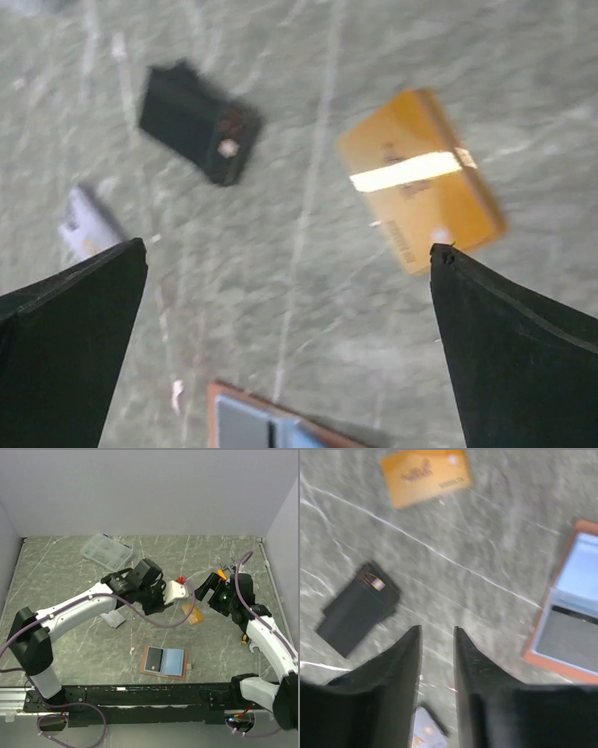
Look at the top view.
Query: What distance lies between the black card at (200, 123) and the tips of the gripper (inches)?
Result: 8.6 inches
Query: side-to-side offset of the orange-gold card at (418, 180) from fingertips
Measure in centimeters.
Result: 6.6 centimeters to the right
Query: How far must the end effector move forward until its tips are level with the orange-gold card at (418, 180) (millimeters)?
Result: 87 millimeters
